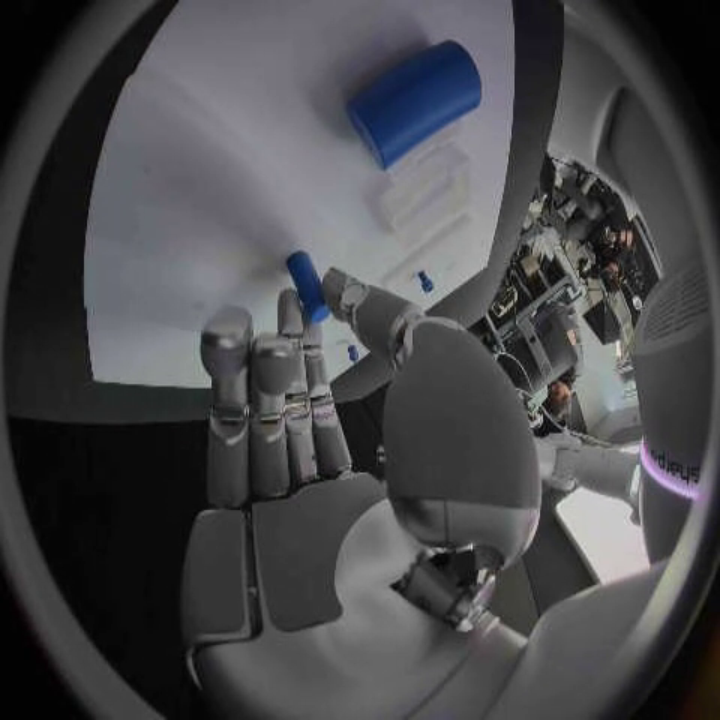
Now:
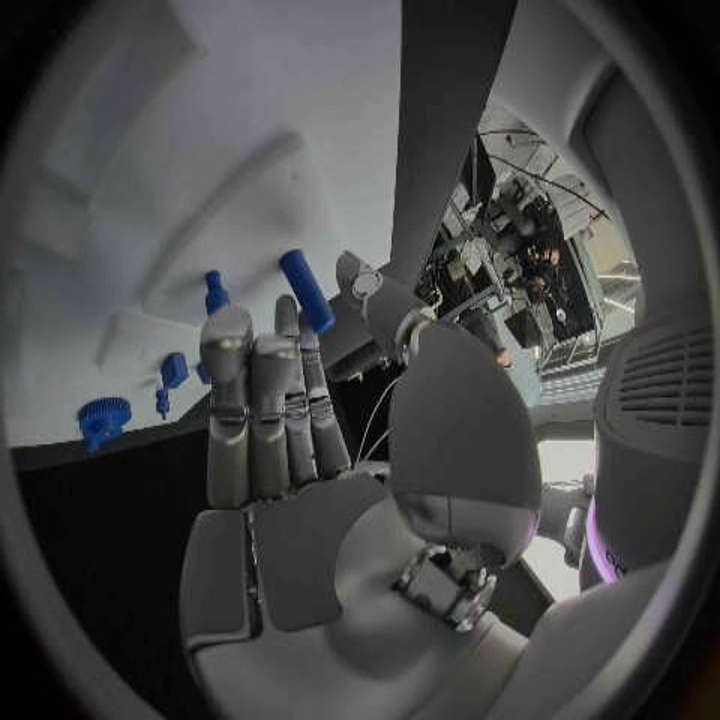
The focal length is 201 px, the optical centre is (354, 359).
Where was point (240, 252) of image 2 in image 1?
[433, 260]
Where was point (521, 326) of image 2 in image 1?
[599, 319]
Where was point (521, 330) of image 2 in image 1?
[600, 324]
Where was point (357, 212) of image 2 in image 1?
[478, 239]
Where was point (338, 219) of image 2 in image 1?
[470, 243]
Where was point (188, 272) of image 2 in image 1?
[412, 267]
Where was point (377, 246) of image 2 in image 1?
[483, 255]
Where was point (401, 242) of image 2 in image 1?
[495, 251]
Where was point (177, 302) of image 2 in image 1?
[397, 282]
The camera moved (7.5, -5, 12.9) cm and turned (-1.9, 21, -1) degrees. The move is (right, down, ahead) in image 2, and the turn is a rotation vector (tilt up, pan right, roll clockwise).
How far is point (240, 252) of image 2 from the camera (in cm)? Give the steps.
Match in image 1: (433, 260)
Lens distortion: too large to triangulate
Estimated depth ≈ 9.6 cm
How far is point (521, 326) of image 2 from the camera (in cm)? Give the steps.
Match in image 1: (599, 319)
Lens distortion: too large to triangulate
Estimated depth ≈ 226.9 cm
